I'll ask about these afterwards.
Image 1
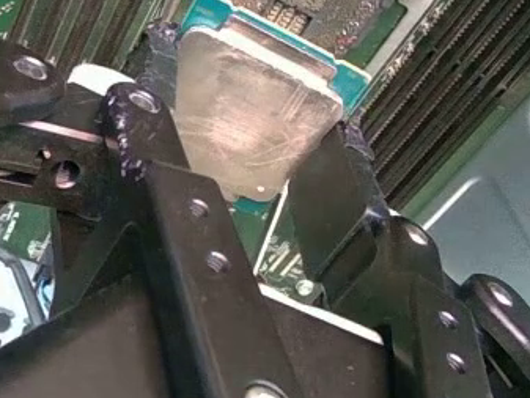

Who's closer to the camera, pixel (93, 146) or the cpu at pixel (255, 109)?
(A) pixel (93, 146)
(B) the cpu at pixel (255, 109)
(A)
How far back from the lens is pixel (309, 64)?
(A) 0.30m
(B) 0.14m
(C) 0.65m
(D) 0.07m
(B)
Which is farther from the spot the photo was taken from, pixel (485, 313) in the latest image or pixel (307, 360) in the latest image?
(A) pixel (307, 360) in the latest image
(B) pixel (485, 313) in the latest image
(B)
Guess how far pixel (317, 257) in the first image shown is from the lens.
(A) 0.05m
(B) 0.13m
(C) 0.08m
(B)
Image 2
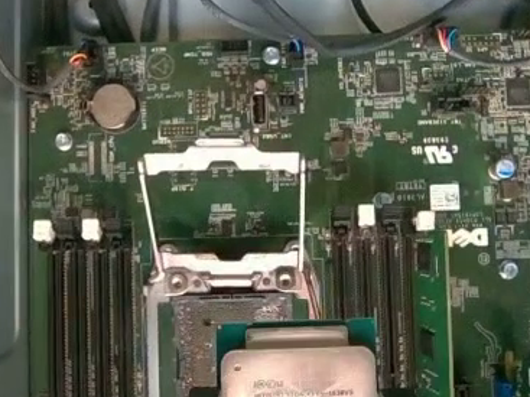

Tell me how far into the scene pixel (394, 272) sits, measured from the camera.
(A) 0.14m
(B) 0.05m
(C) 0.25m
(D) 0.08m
(C)
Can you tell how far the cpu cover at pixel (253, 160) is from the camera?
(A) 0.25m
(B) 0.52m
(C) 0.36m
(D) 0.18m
(A)
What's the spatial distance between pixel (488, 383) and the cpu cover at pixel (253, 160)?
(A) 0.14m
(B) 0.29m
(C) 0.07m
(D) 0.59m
(A)
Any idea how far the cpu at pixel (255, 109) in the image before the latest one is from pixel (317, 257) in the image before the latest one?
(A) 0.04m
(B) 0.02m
(A)
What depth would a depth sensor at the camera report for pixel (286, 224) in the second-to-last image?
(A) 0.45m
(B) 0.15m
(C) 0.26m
(C)
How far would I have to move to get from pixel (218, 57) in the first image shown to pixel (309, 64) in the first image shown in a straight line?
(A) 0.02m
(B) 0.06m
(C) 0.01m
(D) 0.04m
(A)
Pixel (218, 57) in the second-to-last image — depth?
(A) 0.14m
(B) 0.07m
(A)
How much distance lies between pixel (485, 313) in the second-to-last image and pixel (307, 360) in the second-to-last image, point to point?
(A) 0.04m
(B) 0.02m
(A)
